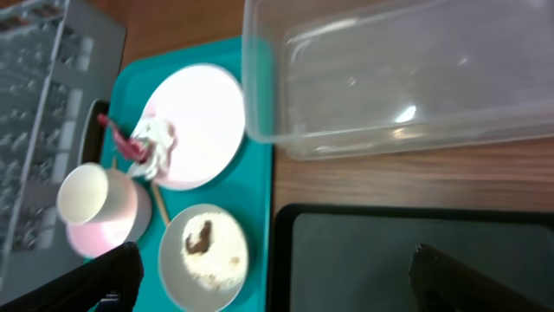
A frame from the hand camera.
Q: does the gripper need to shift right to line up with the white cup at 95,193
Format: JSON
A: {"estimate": false}
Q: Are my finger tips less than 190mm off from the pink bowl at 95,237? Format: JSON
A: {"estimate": false}
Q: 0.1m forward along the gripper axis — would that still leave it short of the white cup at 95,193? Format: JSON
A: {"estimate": true}
